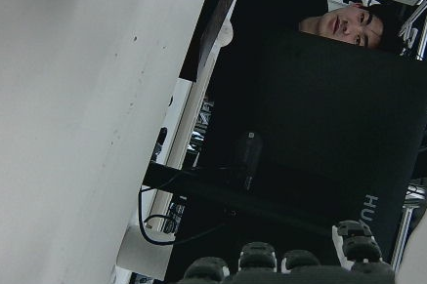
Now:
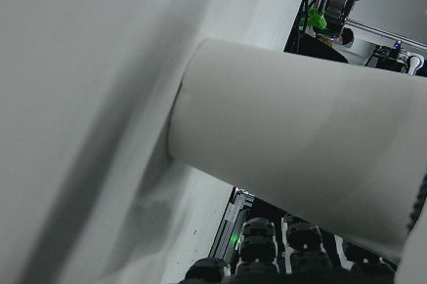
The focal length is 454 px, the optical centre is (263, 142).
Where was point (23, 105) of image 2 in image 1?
out of view
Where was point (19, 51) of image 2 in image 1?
out of view
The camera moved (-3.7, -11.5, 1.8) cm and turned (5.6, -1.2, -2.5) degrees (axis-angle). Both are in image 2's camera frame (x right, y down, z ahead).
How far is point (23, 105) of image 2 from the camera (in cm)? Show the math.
Match in image 1: out of view, so can't triangulate
Estimated depth ~ 7.9 cm
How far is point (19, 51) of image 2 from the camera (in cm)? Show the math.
Match in image 1: out of view, so can't triangulate
Estimated depth ~ 7.3 cm
